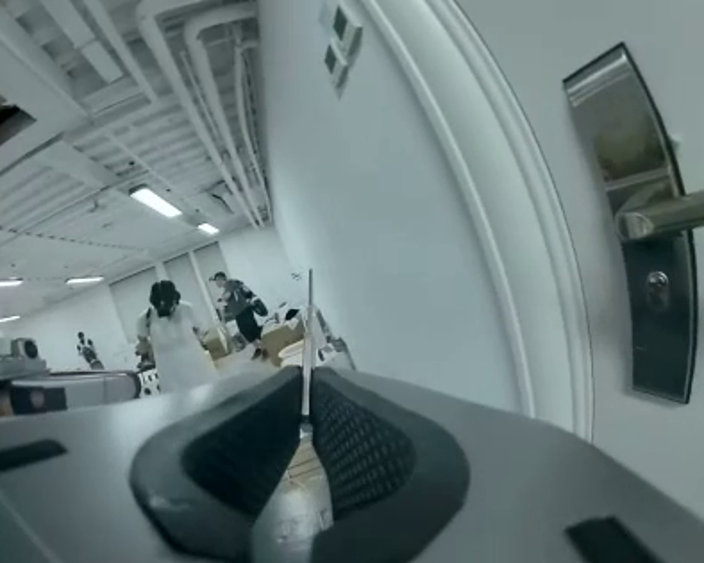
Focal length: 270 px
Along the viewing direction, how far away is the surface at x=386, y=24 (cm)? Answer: about 29.0 centimetres
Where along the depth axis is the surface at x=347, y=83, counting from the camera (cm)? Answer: about 52.2 centimetres
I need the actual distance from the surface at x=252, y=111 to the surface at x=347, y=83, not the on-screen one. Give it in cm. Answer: about 178.6 centimetres
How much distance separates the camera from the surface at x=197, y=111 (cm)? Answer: about 135.3 centimetres
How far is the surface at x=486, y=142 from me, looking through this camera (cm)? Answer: about 28.8 centimetres
